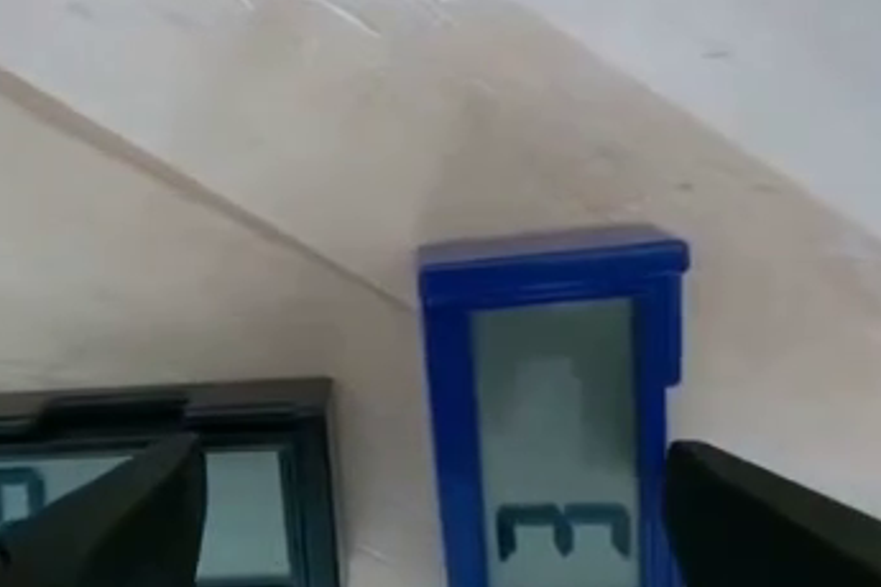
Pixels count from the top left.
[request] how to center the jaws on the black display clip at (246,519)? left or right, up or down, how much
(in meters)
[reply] Roughly 0.027 m left and 0.013 m down.
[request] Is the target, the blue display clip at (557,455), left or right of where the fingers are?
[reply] Confirmed: right.
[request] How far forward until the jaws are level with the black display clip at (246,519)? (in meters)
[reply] About 0.008 m, forward only.
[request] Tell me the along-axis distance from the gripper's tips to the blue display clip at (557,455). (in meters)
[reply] 0.011 m ahead.
